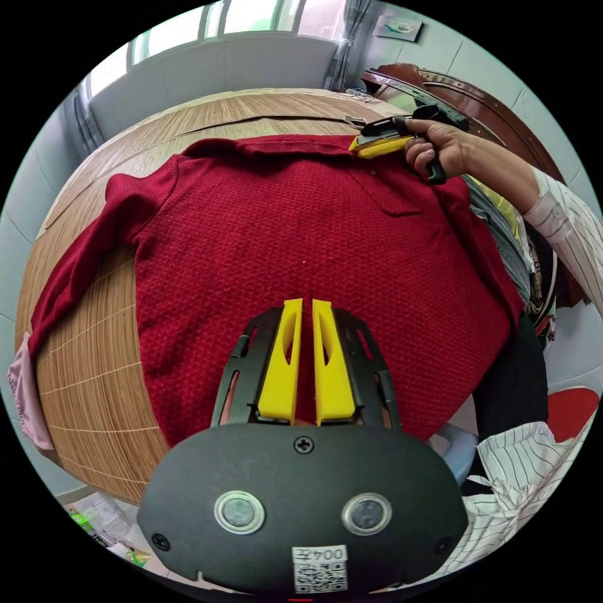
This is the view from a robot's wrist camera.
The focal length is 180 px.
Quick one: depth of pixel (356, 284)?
Around 196 millimeters

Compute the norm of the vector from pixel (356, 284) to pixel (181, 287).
Around 196 millimeters

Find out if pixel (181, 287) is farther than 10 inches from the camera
No

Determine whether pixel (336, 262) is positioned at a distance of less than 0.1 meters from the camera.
No

